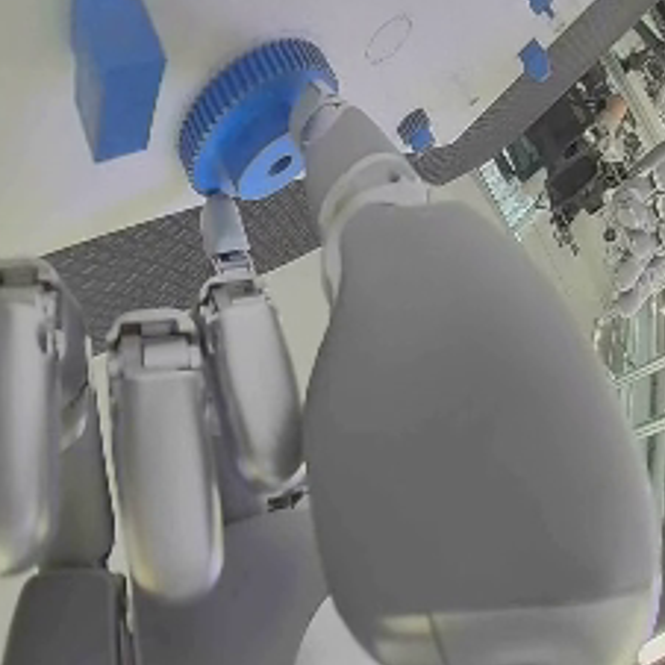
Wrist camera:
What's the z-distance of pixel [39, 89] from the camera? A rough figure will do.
I'd say 71 millimeters.
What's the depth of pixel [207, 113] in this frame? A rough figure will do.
110 millimeters, roughly.
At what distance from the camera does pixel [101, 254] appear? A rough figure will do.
Approximately 158 millimeters.
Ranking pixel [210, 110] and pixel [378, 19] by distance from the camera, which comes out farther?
It's pixel [378, 19].
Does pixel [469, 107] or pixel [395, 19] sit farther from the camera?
I'd go with pixel [469, 107].
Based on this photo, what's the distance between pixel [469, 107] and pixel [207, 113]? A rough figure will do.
Straight line: 272 millimeters.
